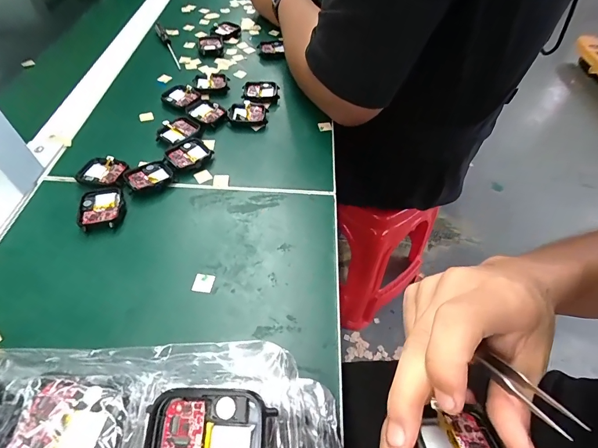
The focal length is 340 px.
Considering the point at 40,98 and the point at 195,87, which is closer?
the point at 195,87

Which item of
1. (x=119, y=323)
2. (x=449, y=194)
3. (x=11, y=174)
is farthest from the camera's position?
(x=449, y=194)

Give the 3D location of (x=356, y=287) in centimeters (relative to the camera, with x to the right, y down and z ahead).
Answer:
(15.5, 17.2, 92.5)

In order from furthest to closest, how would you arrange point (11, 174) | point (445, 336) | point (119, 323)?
point (11, 174)
point (119, 323)
point (445, 336)

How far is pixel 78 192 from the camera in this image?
333 mm

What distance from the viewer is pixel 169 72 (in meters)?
0.48

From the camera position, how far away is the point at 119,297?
273 millimetres

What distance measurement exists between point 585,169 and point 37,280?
1.88m

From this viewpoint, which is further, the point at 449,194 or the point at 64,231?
the point at 449,194

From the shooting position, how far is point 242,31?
56.1 centimetres

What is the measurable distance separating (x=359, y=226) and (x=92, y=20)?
155.5cm

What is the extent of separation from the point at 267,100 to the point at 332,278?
0.26m

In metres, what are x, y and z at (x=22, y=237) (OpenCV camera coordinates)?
(-0.248, 0.012, 0.306)

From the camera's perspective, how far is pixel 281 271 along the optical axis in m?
0.29

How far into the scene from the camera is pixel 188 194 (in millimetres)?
343

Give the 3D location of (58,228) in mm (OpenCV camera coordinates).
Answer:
(-219, 4, 310)

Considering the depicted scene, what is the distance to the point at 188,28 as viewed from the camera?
56.4 centimetres

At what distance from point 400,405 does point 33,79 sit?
6.531 ft

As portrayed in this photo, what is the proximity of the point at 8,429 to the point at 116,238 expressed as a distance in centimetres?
19.3

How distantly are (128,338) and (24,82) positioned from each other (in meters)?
1.82

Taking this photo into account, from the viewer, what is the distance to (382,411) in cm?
50.2

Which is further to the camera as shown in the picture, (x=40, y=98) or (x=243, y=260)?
(x=40, y=98)

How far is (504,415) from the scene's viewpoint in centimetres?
17.0
